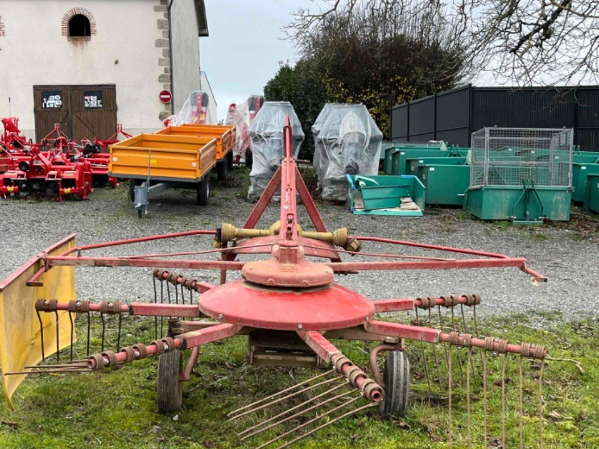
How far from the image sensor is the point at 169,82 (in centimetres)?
2252

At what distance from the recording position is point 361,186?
12400 millimetres

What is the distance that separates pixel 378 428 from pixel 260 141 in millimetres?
10067

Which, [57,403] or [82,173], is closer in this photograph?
[57,403]

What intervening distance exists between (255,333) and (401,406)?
1.02 meters

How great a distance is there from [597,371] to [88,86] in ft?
67.6

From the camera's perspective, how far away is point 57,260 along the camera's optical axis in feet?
11.9

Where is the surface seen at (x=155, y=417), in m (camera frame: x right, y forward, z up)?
(-0.80, 3.81, -1.07)

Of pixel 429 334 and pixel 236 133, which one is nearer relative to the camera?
pixel 429 334

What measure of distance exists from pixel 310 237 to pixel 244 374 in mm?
1027

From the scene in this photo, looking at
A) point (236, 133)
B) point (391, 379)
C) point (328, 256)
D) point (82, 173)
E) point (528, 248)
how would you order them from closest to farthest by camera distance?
point (391, 379), point (328, 256), point (528, 248), point (82, 173), point (236, 133)

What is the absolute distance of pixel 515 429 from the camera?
12.5ft

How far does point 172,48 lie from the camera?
23308mm

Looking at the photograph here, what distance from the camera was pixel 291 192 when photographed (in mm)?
4247

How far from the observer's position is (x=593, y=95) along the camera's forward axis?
56.0 ft

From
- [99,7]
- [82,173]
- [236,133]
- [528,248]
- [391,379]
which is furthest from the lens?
[99,7]

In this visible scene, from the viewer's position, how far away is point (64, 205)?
12.3 meters

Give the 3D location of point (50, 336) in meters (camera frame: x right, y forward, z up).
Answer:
(-1.44, 3.97, -0.65)

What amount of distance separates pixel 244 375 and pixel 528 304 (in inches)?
129

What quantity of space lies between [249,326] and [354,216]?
9.04 m

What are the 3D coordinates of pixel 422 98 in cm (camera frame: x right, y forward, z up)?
(375, 2154, 385)

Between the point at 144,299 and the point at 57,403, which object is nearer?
the point at 57,403

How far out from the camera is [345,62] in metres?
24.9
